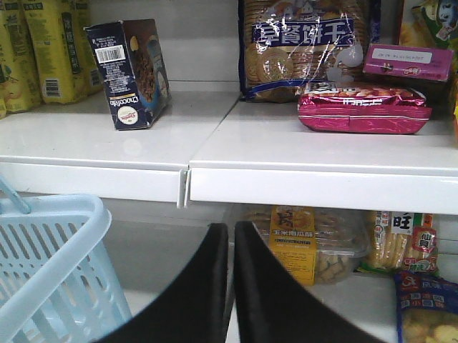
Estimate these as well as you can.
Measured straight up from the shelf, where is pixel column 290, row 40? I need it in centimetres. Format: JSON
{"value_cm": 8.6}
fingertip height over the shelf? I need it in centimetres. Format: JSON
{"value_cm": 4.5}
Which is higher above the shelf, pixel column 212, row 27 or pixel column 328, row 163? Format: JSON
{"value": "pixel column 212, row 27"}
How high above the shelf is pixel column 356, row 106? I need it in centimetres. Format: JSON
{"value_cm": 3.1}
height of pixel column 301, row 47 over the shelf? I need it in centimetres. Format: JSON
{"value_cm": 7.6}
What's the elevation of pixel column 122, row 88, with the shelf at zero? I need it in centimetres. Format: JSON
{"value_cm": 5.1}
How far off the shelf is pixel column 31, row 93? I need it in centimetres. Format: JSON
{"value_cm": 2.9}
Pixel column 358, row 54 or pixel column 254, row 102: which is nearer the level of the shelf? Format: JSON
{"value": "pixel column 254, row 102"}
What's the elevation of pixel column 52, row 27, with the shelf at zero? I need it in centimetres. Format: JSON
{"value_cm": 12.0}
